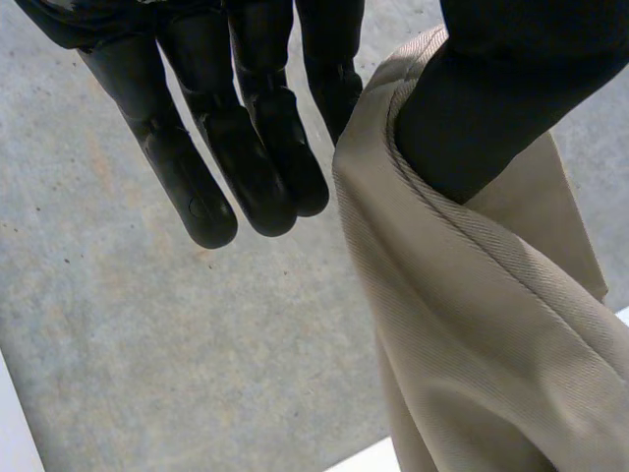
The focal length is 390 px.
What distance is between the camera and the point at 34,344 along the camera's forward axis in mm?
575

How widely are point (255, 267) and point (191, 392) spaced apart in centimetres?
21.8

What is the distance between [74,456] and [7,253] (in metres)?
0.322

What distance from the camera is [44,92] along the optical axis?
61.7 centimetres

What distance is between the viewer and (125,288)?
60.4 cm

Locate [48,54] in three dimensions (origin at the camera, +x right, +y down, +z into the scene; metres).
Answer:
(-0.435, -0.302, 0.624)

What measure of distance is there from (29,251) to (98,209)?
0.383ft

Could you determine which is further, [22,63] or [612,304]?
[612,304]

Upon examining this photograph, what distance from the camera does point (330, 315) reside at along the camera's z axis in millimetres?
649

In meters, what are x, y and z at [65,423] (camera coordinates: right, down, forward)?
(-0.372, 0.274, 0.569)

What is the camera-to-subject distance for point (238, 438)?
60.3 centimetres

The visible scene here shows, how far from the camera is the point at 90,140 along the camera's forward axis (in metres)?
0.621

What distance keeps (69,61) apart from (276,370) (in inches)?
24.01

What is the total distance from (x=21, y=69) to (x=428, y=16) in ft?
2.366

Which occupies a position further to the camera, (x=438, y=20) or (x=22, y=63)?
(x=438, y=20)

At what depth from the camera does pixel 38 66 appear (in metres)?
0.620

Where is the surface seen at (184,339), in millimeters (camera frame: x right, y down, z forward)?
(-208, 159, 609)

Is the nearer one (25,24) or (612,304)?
(25,24)

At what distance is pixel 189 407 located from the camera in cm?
59.8

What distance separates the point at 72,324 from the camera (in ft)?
1.923

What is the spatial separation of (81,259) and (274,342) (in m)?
0.331
